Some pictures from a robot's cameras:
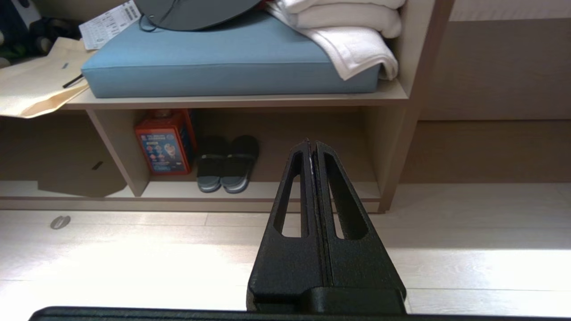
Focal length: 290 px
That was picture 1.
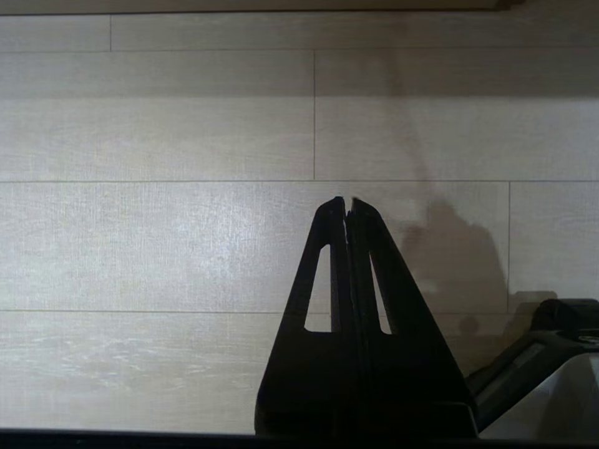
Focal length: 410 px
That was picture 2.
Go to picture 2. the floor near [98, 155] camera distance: 619 mm.
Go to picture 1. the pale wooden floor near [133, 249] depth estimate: 885 mm.
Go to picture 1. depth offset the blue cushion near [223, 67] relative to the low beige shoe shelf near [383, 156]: -214 mm.
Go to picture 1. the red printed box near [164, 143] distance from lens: 931 mm.
